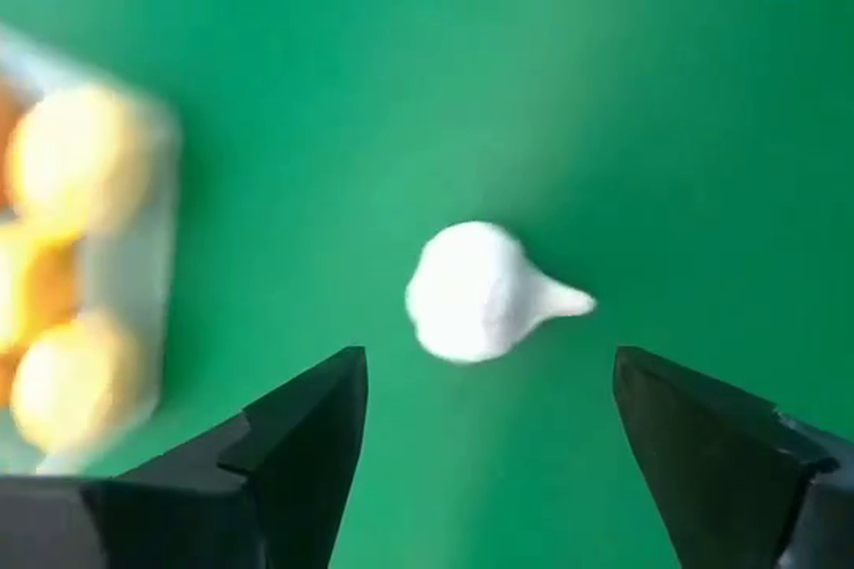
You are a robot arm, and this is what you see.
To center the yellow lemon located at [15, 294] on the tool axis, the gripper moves 212 millimetres to the left and 27 millimetres down.
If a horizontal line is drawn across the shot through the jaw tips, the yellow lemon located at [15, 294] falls above it.
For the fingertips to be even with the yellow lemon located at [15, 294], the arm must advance 124 millimetres.
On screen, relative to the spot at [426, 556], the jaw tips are higher.
